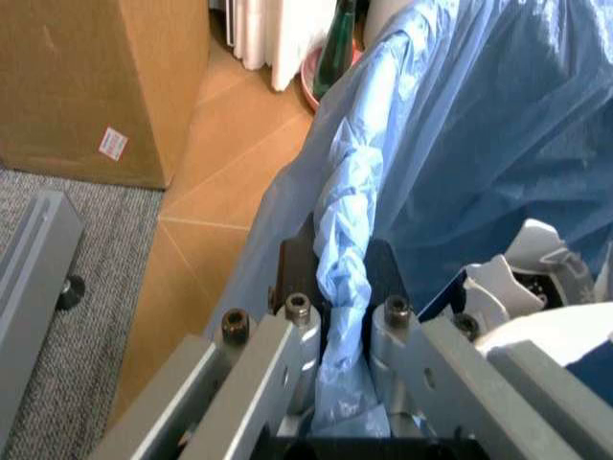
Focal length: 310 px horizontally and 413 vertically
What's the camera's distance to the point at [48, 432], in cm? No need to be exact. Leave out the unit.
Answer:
37
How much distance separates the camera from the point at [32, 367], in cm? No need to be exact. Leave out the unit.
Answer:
36
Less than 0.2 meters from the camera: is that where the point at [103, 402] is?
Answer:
no
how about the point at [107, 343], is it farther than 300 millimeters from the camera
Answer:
yes
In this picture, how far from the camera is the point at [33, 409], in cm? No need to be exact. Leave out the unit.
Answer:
38
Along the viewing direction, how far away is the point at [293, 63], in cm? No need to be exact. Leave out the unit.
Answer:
69
